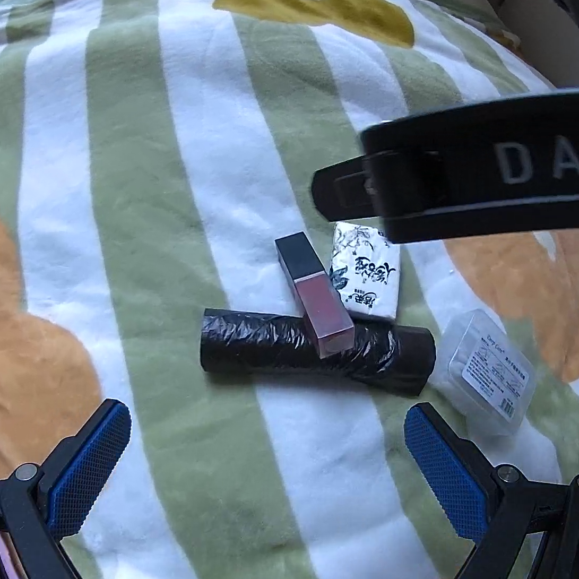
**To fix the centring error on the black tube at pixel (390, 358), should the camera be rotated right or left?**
Right

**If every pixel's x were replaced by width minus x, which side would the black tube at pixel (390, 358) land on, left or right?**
Left

